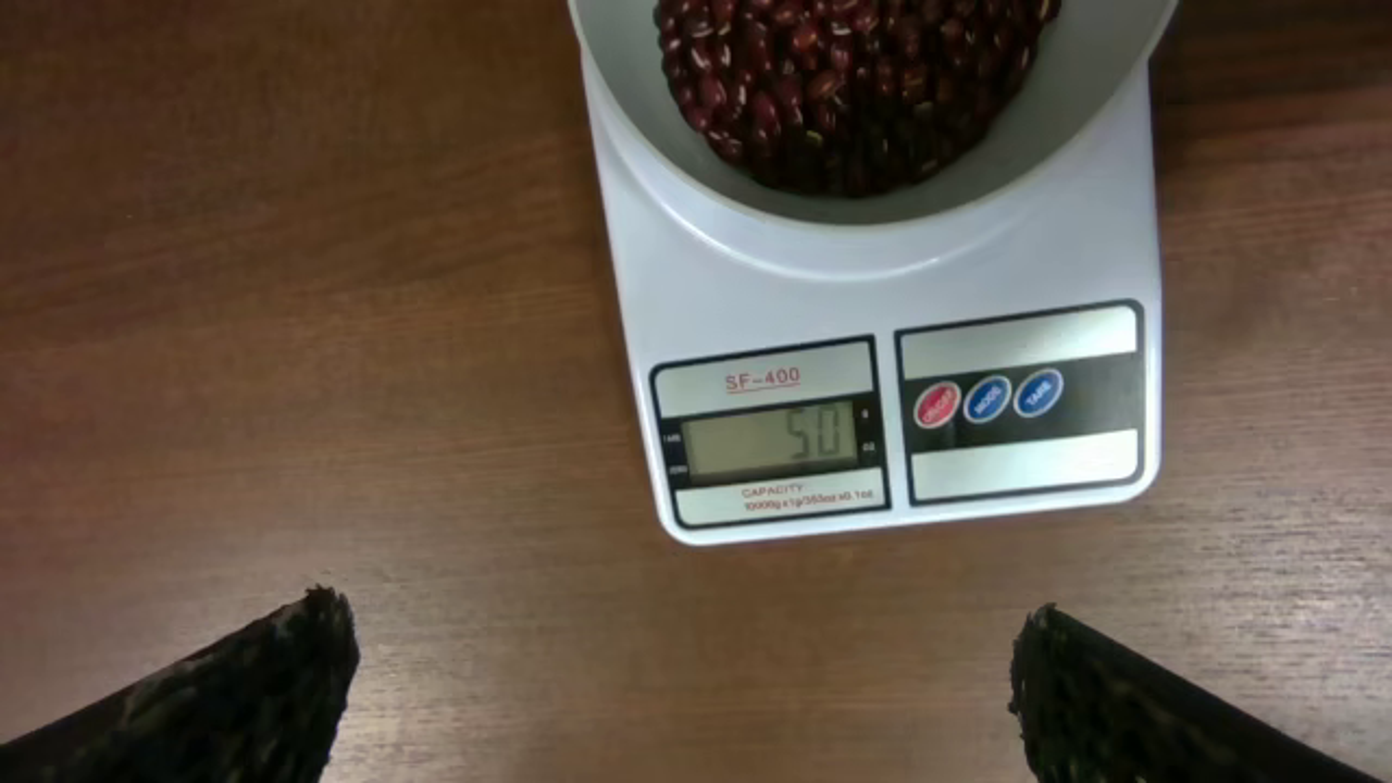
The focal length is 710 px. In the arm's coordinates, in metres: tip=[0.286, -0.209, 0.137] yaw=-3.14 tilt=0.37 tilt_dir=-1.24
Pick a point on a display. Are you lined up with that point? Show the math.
Display: at (790, 438)
Where the gripper would land: (744, 456)
Error right in the image ≈ 0.014 m
Error up in the image ≈ 0.007 m
Image right, in the arm's axes = (cos(yaw), sin(yaw)) = (cos(-3.14), sin(-3.14)) = (-1.000, -0.002)
Image up, in the arm's axes = (-sin(yaw), cos(yaw)) = (0.002, -1.000)
Move = error right * image right + error up * image up = 0.014 * (-1.000, -0.002) + 0.007 * (0.002, -1.000) = (-0.014, -0.007) m
New position = tip + move = (0.286, -0.209) + (-0.014, -0.007) = (0.272, -0.216) m
Length of the move = sqrt((-0.014)^2 + (-0.007)^2) = 0.016 m
Lined up (within 0.02 m)? 0.016 < 0.02, so yes
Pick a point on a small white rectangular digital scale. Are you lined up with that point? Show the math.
Small white rectangular digital scale: at (901, 392)
Where the gripper would land: (744, 456)
Error right in the image ≈ 0.047 m
Error up in the image ≈ 0.022 m
Image right, in the arm's axes = (cos(yaw), sin(yaw)) = (cos(-3.14), sin(-3.14)) = (-1.000, -0.002)
Image up, in the arm's axes = (-sin(yaw), cos(yaw)) = (0.002, -1.000)
Move = error right * image right + error up * image up = 0.047 * (-1.000, -0.002) + 0.022 * (0.002, -1.000) = (-0.047, -0.022) m
New position = tip + move = (0.286, -0.209) + (-0.047, -0.022) = (0.239, -0.231) m
Length of the move = sqrt((-0.047)^2 + (-0.022)^2) = 0.052 m
Lined up (within 0.02 m)? 0.052 >= 0.02, so no
